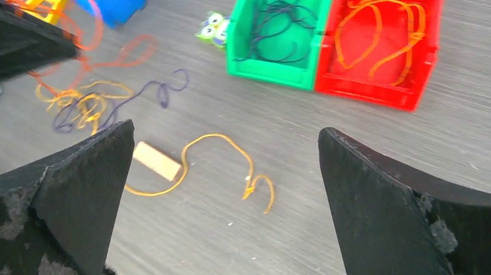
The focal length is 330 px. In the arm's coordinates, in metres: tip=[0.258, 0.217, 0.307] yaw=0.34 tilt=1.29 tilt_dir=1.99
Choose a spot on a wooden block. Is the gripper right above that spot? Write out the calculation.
Wooden block: at (166, 166)
Where the gripper would land: (288, 195)
Gap right in the picture ≈ -0.162 m
Gap up in the picture ≈ 0.042 m
Picture right, in the arm's axes = (cos(yaw), sin(yaw)) = (cos(0.34), sin(0.34)) = (0.943, 0.333)
Picture up, in the arm's axes = (-sin(yaw), cos(yaw)) = (-0.333, 0.943)
Move = gap right × picture right + gap up × picture up = -0.162 × (0.943, 0.333) + 0.042 × (-0.333, 0.943) = (-0.167, -0.014) m
Target = tip + move = (0.258, 0.217) + (-0.167, -0.014) = (0.091, 0.203) m
Distance to move = √((-0.167)² + (-0.014)²) = 0.168 m
Lined up (within 0.02 m)? 0.168 ≥ 0.02, so no
